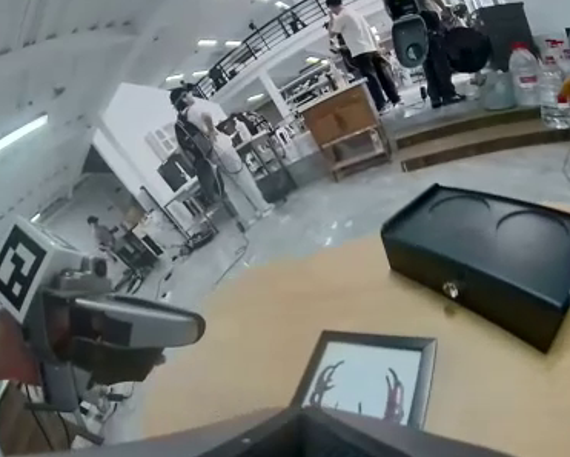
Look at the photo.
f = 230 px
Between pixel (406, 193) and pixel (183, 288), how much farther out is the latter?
0.81 meters, approximately.
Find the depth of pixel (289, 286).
Roughly 0.45 meters.
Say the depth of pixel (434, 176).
Looks like 1.48 meters.
